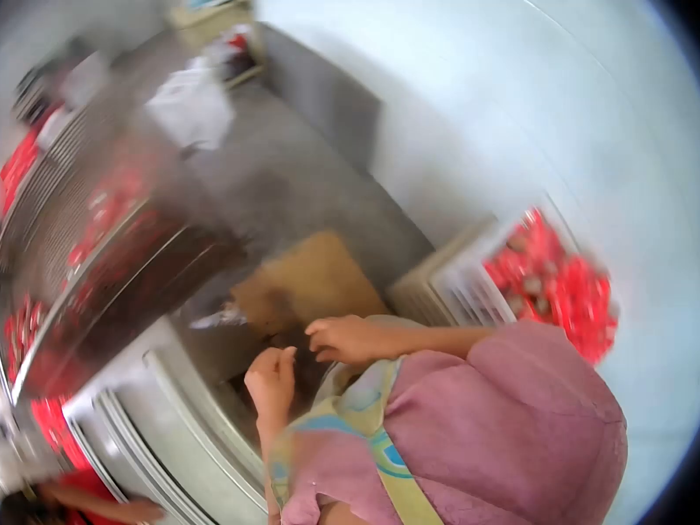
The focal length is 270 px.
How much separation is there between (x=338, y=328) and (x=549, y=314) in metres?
0.50

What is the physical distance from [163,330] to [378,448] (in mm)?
559

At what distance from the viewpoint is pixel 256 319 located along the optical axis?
123.8 cm

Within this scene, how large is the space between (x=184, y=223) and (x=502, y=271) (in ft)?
2.47

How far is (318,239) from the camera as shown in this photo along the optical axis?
4.350ft

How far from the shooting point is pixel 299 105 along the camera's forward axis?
1.31 m

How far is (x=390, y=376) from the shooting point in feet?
0.92

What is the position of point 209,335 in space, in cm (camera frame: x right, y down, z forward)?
(-69.2, 37.1, 118.3)

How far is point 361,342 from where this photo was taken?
1.269ft

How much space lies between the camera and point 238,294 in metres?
1.24

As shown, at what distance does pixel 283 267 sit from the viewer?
129.0 cm

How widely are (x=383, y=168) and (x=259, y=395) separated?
1.20m

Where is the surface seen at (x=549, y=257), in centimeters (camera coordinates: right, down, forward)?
(48.8, -0.9, 52.4)

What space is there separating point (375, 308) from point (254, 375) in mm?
991

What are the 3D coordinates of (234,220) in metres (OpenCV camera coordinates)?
(-0.567, -0.205, 1.229)

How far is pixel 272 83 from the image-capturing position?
1365 mm

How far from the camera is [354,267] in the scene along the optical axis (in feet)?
4.33
